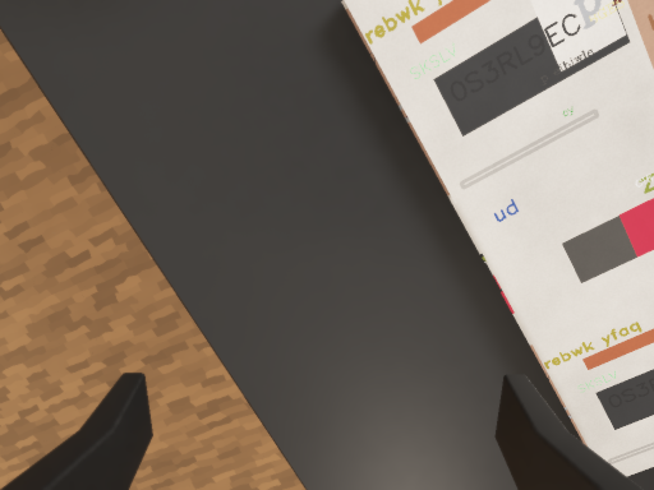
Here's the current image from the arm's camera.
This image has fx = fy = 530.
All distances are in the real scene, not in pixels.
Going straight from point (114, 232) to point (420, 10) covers 41.3 inches.
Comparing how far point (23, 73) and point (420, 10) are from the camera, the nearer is point (420, 10).
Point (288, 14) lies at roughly 7.6 inches from the camera.
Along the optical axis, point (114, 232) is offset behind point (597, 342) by 35.0 inches.
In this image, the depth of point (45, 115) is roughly 40.3 inches.
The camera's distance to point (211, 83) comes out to 8.0 inches.
